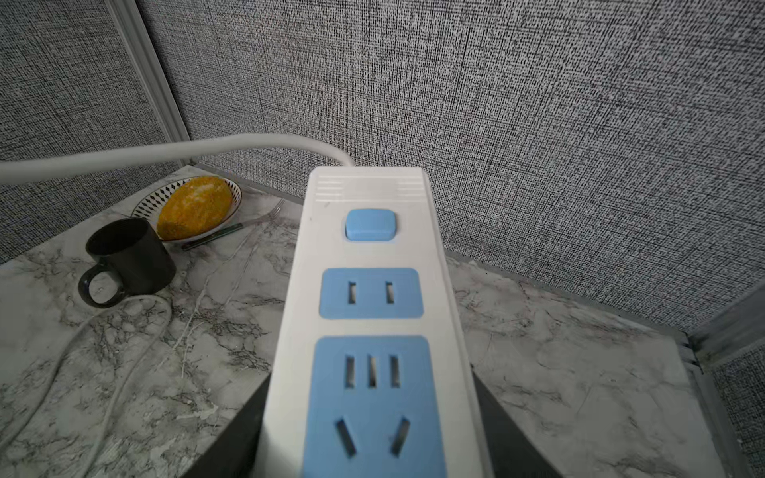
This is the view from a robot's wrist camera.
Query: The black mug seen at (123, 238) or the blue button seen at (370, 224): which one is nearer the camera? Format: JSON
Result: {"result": "blue button"}
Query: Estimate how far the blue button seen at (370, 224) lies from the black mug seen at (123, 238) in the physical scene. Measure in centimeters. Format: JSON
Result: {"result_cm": 55.1}
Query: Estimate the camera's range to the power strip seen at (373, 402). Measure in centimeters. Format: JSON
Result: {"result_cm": 7.8}
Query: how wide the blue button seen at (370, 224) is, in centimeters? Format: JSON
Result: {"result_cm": 1.4}
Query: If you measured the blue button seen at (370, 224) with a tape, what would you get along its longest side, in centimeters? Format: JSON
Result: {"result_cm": 2.1}
